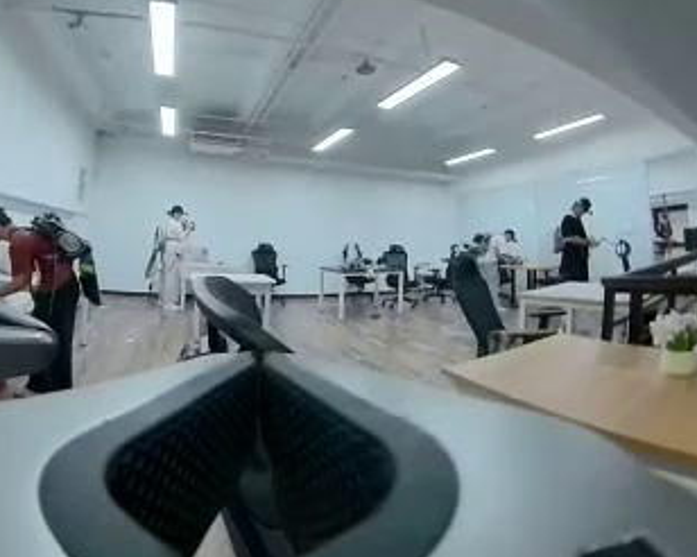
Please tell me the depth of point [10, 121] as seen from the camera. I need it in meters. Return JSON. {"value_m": 1.866}
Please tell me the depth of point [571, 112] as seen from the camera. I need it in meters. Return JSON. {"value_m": 5.306}
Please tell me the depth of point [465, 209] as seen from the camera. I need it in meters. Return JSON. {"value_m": 6.433}
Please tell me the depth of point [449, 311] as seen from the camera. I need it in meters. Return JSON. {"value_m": 5.813}
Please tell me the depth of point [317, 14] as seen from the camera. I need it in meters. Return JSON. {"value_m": 2.436}
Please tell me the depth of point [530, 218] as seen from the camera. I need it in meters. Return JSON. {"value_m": 5.703}
